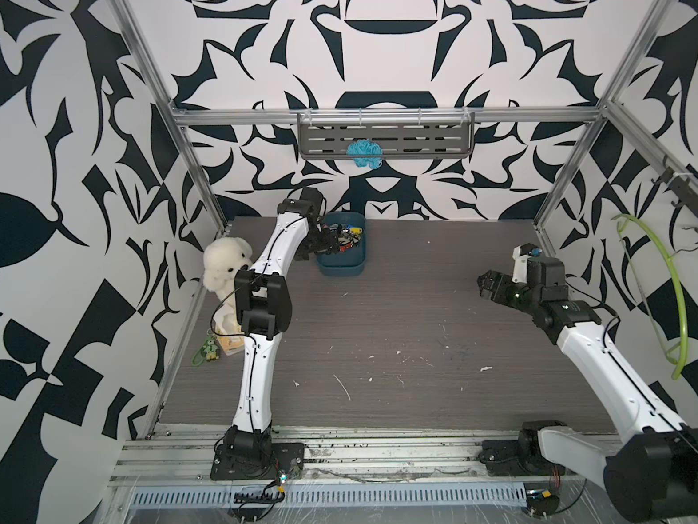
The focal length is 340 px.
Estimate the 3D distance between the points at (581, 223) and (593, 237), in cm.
7.2
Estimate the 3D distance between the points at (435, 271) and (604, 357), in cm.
60.7
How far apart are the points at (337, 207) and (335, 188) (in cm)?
8.6
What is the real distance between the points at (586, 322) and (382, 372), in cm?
50.3
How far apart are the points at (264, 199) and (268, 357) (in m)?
0.685
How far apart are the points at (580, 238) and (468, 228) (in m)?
0.351
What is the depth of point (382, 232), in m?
1.230
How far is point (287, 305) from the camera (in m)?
0.665
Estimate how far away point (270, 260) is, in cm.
65.0
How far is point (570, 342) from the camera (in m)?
0.541
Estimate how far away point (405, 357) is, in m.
0.911
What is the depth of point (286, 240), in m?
0.696
